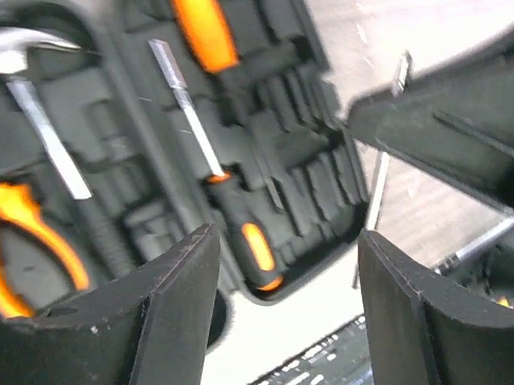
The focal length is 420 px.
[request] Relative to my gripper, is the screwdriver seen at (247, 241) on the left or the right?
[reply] The answer is left.
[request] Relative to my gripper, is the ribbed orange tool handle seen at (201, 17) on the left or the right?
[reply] The answer is left.
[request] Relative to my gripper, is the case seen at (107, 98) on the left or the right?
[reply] The answer is left.
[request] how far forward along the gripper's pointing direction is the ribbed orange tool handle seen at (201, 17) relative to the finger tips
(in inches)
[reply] 7.3 in ahead.
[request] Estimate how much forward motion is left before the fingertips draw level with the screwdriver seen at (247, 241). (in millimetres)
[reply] 82 mm ahead.
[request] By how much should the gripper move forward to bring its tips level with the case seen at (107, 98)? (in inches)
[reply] 4.9 in from the fingertips.
